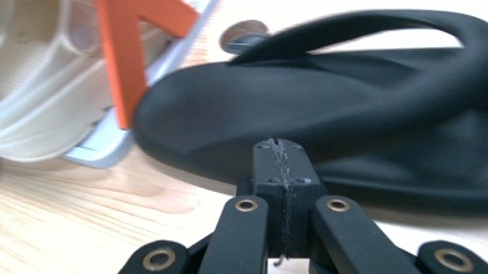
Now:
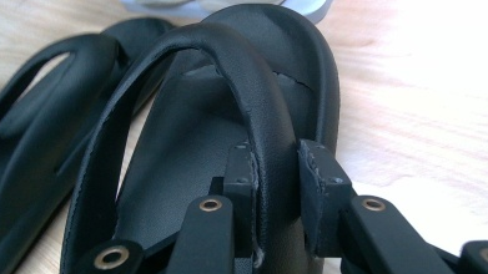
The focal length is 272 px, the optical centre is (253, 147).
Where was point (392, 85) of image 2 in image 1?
hidden
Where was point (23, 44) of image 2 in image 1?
out of view
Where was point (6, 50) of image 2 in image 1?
out of view
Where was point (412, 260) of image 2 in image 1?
on the gripper
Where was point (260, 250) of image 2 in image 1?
moved
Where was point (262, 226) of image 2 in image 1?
moved
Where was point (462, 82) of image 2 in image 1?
hidden
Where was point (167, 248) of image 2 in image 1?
on the gripper
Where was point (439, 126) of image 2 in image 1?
out of view
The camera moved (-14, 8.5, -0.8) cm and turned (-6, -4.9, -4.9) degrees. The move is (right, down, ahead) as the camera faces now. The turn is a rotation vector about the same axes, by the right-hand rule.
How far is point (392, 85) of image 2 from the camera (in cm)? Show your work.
Same point in image 1: hidden, so can't triangulate
Depth ≈ 18.4 cm
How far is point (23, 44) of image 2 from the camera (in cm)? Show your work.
Same point in image 1: out of view, so can't triangulate
Depth ≈ 33.4 cm
